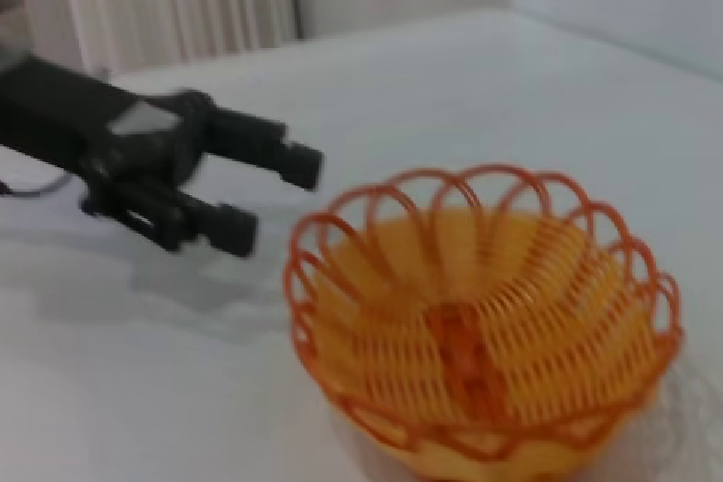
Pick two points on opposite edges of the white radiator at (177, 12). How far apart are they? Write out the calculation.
True span ≈ 38.2 cm
Edges: (72, 12), (294, 12)
Apparent span = 294 - 72 = 222 px
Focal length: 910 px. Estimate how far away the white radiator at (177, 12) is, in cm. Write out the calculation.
Distance = focal length * true span / apparent span = 910 * 38.2 / 222 = 156.6 cm
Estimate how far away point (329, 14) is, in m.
1.521
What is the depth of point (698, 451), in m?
0.274
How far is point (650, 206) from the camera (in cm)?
42.5
